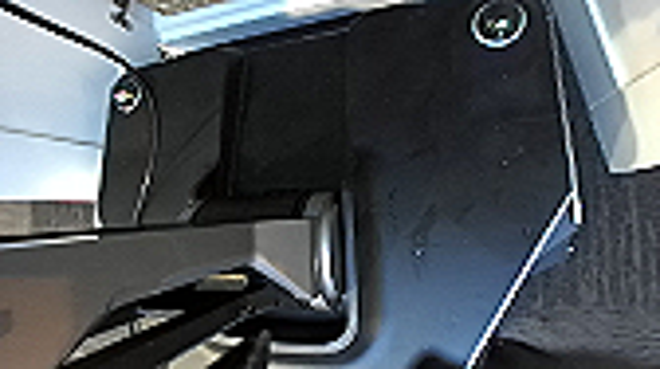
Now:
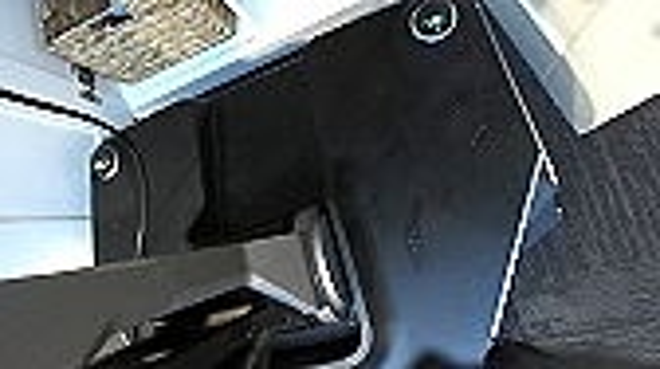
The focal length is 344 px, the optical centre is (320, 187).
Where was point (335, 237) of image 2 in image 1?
[343, 227]
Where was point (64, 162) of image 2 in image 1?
[85, 84]
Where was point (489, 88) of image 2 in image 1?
[537, 110]
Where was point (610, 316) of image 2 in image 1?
[586, 350]
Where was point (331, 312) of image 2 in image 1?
[324, 300]
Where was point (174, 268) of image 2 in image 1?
[186, 246]
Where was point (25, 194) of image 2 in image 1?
[42, 109]
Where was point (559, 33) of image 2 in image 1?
[625, 64]
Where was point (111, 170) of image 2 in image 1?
[132, 105]
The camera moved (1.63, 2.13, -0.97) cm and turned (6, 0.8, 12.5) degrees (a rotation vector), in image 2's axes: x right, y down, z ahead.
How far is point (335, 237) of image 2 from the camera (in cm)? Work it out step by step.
Same point in image 1: (343, 227)
Lens distortion: small
With the camera's turn undone = (343, 227) rotated by (-6, -0.8, -12.5) degrees = (351, 258)
Disparity in y = 258 - 237 = 21 px
Pixels from centre = 258 - 187 = 71 px
Depth = (focal length · move down - pixels from centre · move ahead) / disparity = (344 · 2.13 - 71 · (-0.97)) / 21 = (732.72 - (-68.87)) / 21 = 801.59 / 21 = 38.2 cm
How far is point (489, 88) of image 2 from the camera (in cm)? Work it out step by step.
Same point in image 1: (537, 110)
Lens distortion: small
With the camera's turn undone = (537, 110) rotated by (-6, -0.8, -12.5) degrees = (508, 104)
Disparity in x = 508 - 489 = 19 px
Pixels from centre = 508 - 320 = 188 px
Depth = (focal length · move right - pixels from centre · move ahead) / disparity = (344 · 1.63 - 188 · (-0.97)) / 19 = (560.72 - (-182.36)) / 19 = 743.08 / 19 = 39.1 cm
